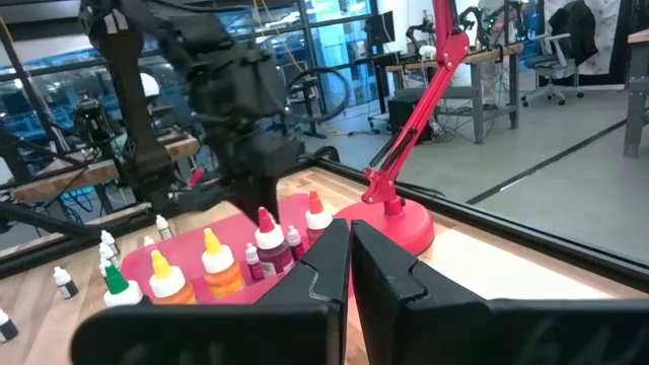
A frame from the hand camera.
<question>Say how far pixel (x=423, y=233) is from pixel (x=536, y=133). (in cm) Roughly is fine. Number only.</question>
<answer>324</answer>
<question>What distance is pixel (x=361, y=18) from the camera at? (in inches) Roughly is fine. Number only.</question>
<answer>164</answer>
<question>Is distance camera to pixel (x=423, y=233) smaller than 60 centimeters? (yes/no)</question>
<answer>yes</answer>
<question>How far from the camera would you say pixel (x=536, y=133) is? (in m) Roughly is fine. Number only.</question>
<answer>3.03</answer>
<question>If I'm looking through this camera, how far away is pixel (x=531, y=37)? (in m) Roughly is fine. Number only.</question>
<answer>3.79</answer>
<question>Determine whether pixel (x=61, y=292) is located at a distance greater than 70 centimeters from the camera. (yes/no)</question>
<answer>no</answer>
